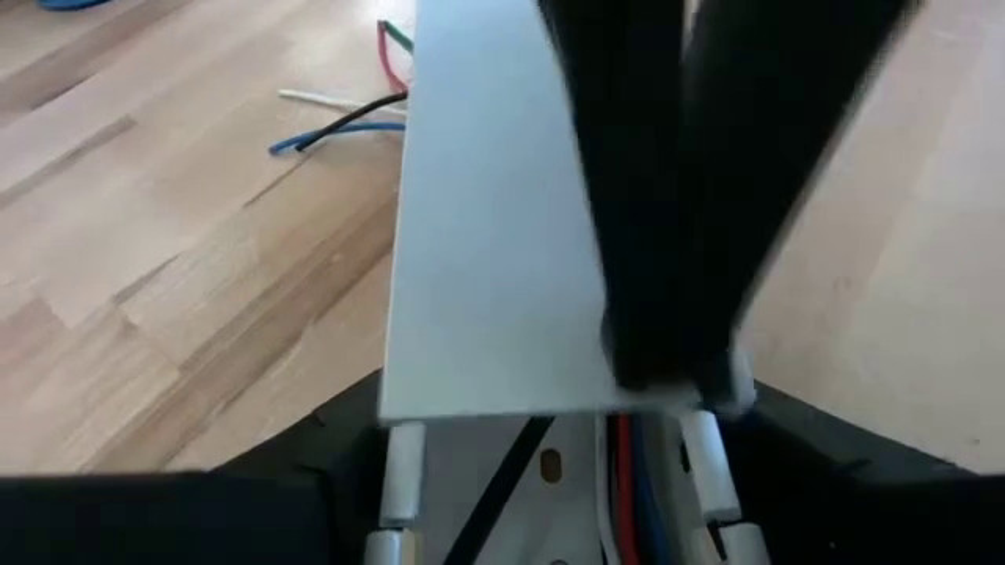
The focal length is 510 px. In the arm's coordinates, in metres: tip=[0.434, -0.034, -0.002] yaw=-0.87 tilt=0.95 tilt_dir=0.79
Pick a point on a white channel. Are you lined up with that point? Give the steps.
White channel: at (489, 236)
Where the gripper would land, going straight down: (553, 373)
Offset right in the image ≈ -0.009 m
Offset up in the image ≈ 0.010 m
Image right, in the arm's axes = (cos(yaw), sin(yaw)) = (cos(-0.87), sin(-0.87)) = (0.645, -0.764)
Image up, in the arm's axes = (-sin(yaw), cos(yaw)) = (0.764, 0.645)
Move = offset right × image right + offset up × image up = -0.009 × (0.645, -0.764) + 0.010 × (0.764, 0.645) = (0.002, 0.013) m
New position = tip + move = (0.434, -0.034) + (0.002, 0.013) = (0.436, -0.021) m
Distance to move = √(0.002² + 0.013²) = 0.013 m
Lined up (within 0.02 m)? 0.013 < 0.02, so yes
